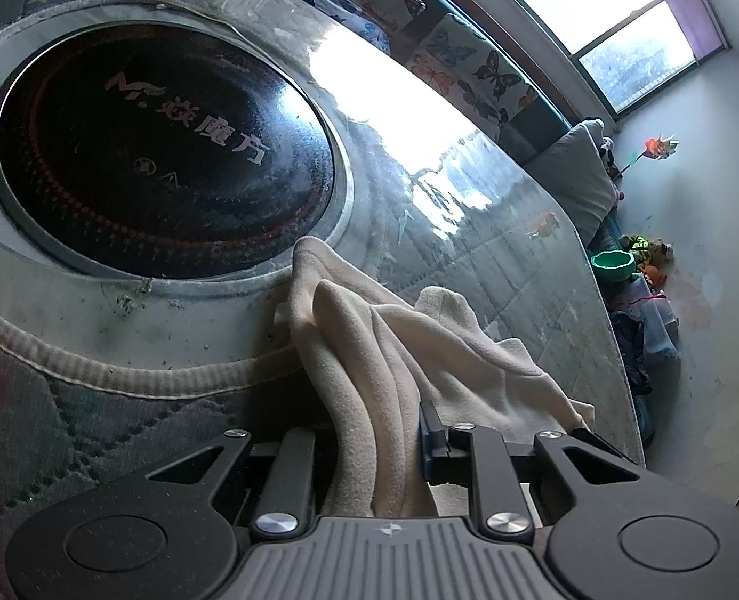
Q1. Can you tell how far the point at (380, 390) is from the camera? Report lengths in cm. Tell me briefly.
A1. Relative to the camera, the point at (380, 390) sits at a depth of 13 cm.

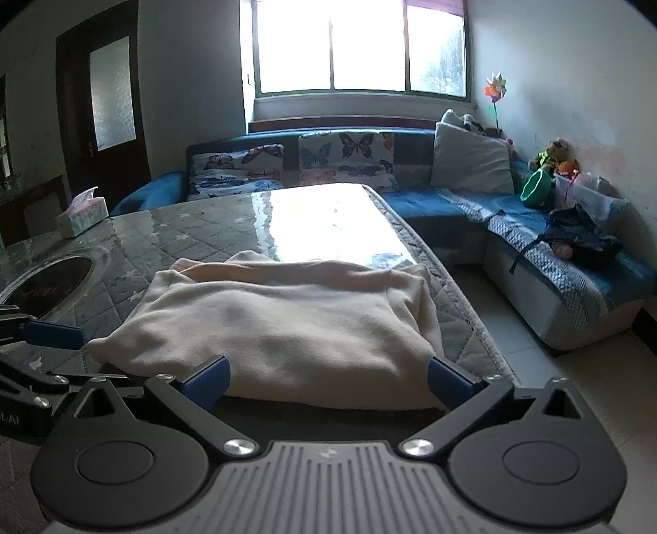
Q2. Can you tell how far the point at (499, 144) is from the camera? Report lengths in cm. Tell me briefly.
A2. Relative to the camera, the point at (499, 144) sits at a depth of 176 cm.

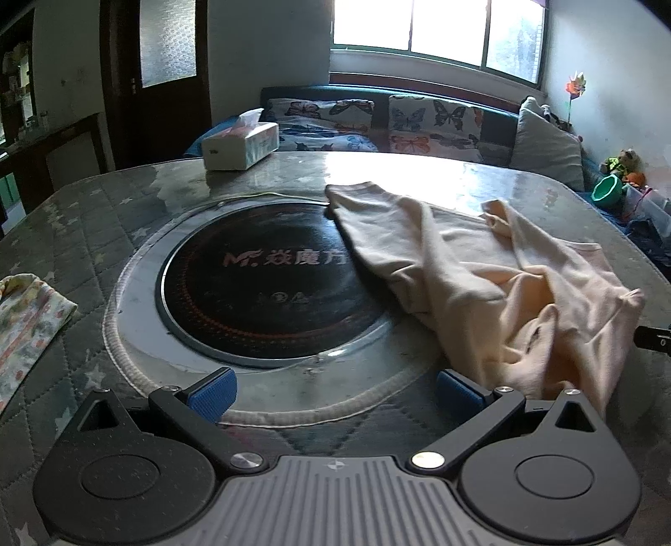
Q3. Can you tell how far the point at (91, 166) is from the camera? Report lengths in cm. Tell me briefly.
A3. Relative to the camera, the point at (91, 166) sits at a depth of 171 cm.

